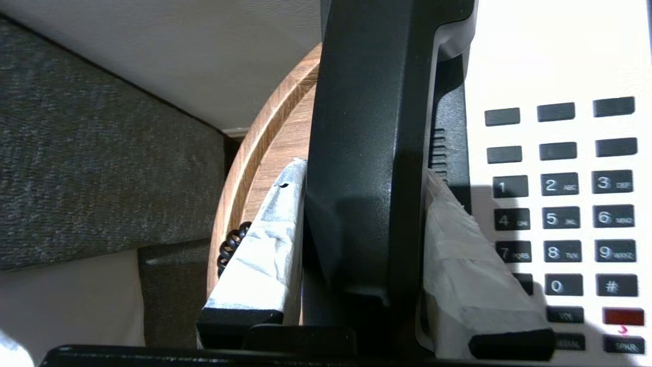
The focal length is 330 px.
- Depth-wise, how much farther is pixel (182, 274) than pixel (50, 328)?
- approximately 25.5 cm
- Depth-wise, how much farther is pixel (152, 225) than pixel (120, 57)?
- approximately 7.7 cm
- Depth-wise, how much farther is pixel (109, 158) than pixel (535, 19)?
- approximately 30.3 cm
